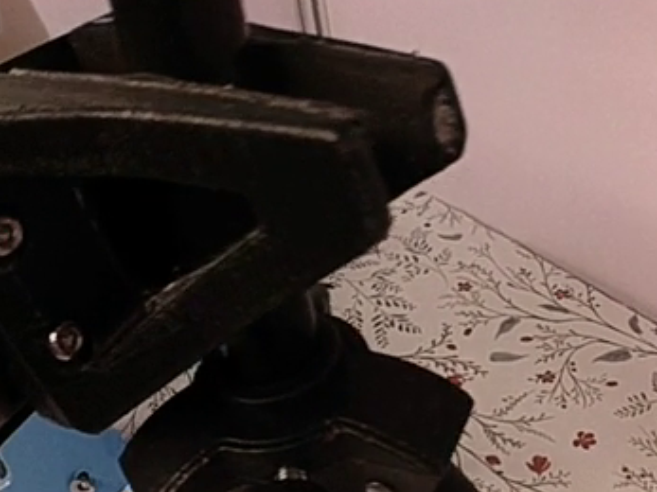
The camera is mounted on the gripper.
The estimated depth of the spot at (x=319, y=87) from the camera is 0.09 m.
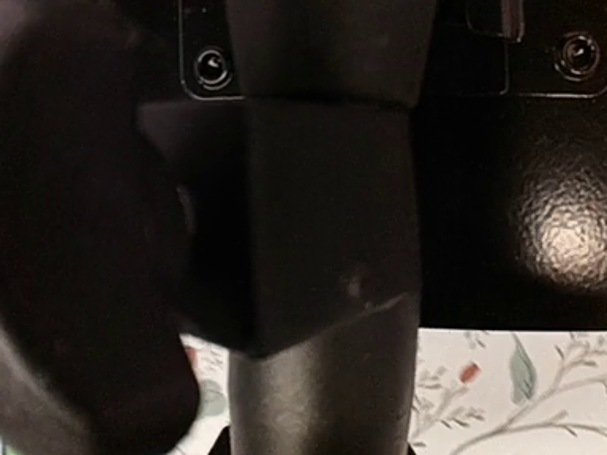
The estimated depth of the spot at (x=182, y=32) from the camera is 0.09 m.
